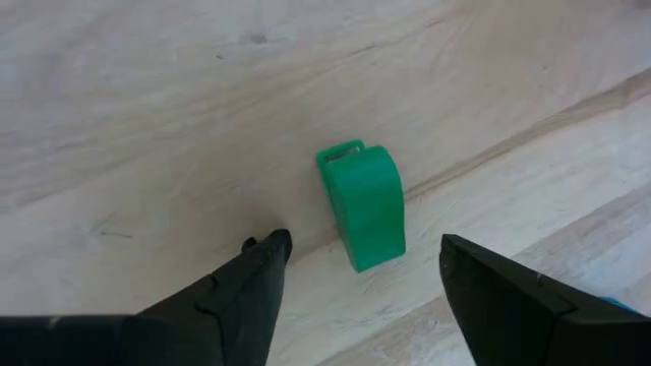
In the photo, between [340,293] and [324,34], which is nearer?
[324,34]

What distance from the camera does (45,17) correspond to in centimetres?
7.7

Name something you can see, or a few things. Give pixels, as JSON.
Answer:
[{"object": "small green stapler remover", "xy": [362, 206]}]

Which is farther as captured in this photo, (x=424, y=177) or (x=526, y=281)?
(x=424, y=177)

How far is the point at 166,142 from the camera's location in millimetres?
90

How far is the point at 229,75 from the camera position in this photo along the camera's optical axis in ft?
0.285

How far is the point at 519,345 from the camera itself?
0.220 ft

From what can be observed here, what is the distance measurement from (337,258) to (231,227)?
0.112ft

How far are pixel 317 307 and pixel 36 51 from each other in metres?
0.103

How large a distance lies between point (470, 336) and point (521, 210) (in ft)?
0.161

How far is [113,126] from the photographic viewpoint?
8.6 centimetres

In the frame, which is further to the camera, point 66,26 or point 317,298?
point 317,298

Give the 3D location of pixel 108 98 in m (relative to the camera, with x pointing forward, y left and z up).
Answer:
(0.084, 0.057, 0.023)

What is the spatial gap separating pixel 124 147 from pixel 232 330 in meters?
0.058

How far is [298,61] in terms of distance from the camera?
8.8cm

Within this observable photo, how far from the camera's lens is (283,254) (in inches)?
3.97

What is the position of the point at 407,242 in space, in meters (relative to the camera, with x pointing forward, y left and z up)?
(0.108, -0.026, -0.018)

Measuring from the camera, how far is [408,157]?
0.330 ft
